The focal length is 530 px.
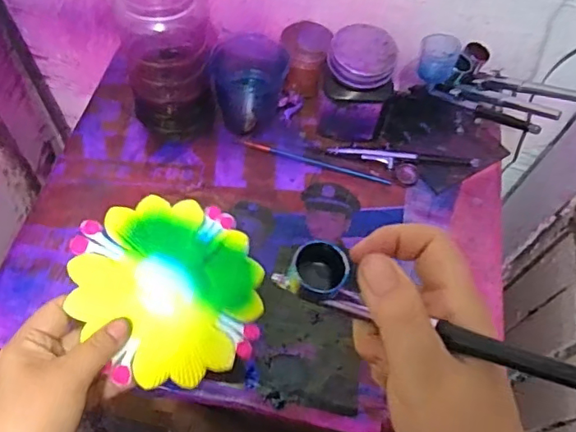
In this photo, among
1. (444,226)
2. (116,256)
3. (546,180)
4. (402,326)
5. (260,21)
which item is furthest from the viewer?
(546,180)

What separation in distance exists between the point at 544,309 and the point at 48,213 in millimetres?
522

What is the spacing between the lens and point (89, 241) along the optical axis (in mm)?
353

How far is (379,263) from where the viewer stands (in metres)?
0.225

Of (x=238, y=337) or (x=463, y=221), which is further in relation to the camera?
(x=463, y=221)

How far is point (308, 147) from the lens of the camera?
0.560 m

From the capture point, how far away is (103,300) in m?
0.347

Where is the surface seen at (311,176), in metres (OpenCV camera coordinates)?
(0.023, -0.039, 0.538)

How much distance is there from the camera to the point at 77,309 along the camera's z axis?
340mm

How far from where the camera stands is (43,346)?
0.315 meters

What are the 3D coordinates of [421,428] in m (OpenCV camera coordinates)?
(0.052, 0.083, 0.212)

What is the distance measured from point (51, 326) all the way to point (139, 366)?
62 mm

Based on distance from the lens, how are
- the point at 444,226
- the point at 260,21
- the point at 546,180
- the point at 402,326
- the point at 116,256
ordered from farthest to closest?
the point at 546,180, the point at 260,21, the point at 444,226, the point at 116,256, the point at 402,326

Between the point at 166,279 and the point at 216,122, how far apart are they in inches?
9.94

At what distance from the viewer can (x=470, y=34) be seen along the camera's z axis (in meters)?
0.556

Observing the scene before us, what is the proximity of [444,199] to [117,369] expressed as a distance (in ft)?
1.163

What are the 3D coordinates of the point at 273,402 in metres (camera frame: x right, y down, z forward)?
(-0.012, 0.149, 0.425)

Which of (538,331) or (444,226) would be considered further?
(538,331)

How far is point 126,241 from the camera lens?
0.360 metres

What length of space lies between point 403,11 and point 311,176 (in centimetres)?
19.0

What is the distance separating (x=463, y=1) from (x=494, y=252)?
24.3 centimetres

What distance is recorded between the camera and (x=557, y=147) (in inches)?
24.88

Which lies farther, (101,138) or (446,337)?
(101,138)
